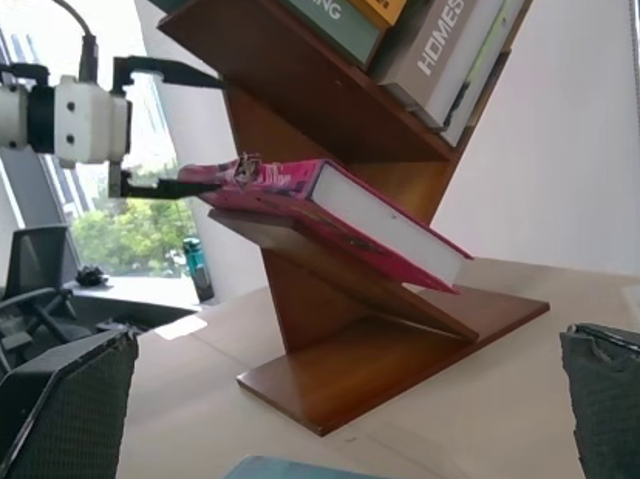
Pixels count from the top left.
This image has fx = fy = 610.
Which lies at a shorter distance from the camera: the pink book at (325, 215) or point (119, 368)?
point (119, 368)
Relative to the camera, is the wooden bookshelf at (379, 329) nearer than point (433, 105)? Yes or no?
no
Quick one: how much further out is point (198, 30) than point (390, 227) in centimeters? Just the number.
9
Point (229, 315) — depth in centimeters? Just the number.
83
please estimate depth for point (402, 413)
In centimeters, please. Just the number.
48
